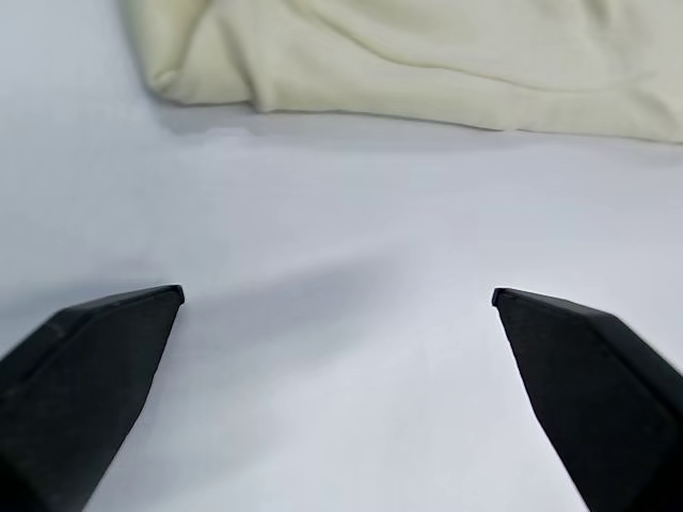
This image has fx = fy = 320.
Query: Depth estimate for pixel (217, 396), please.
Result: 10.6 cm.
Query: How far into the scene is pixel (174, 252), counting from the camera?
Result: 10.5 cm.
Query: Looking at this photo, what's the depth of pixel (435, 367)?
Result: 13.8 cm.
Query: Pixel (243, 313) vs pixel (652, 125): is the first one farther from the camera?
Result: No.
